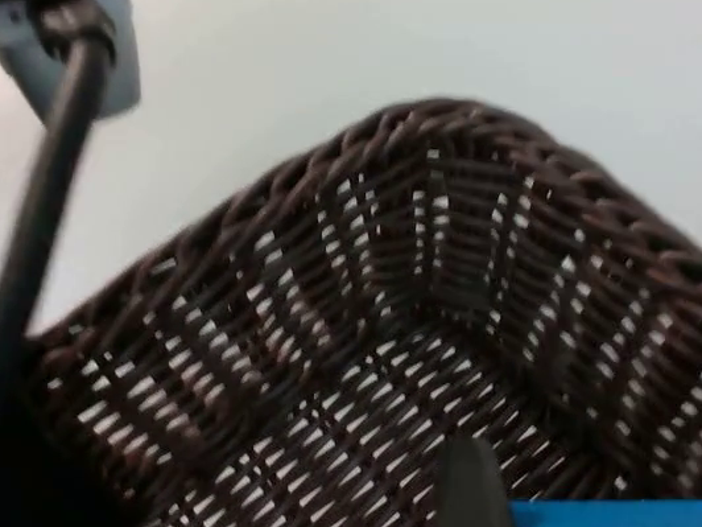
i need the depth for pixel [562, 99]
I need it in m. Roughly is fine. Approx. 0.48 meters.
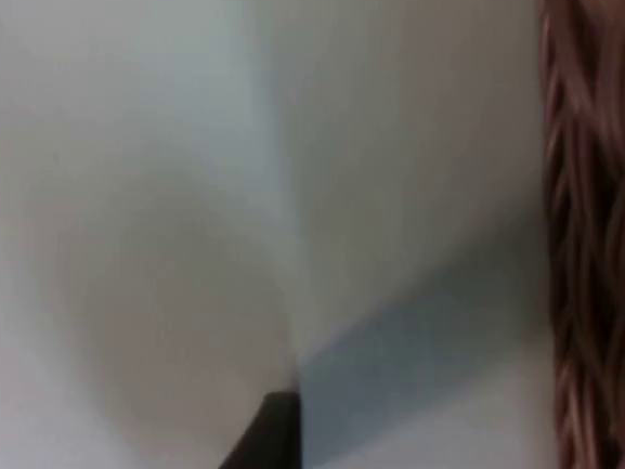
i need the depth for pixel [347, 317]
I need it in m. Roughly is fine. Approx. 0.13 meters.
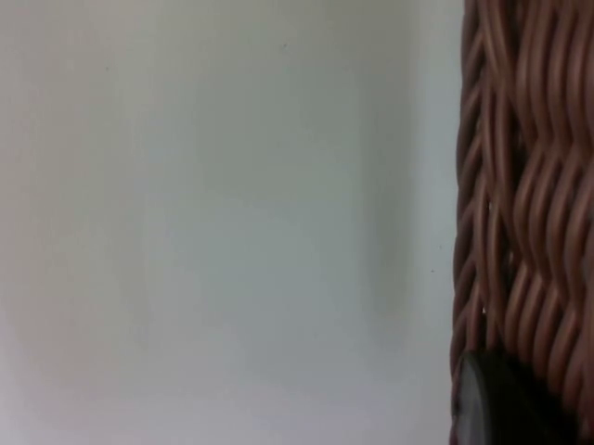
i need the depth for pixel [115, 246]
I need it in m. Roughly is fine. Approx. 0.25 meters.
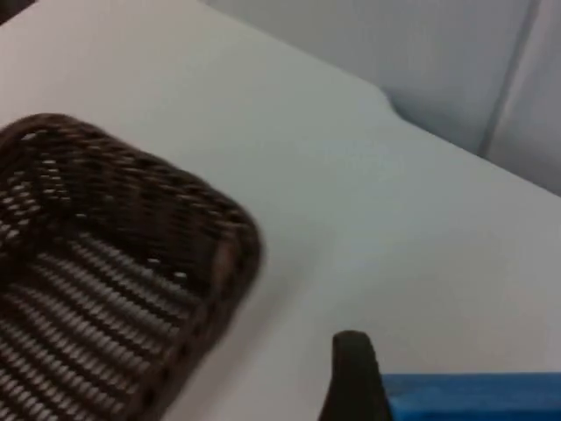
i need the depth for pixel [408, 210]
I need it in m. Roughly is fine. Approx. 0.54 meters.
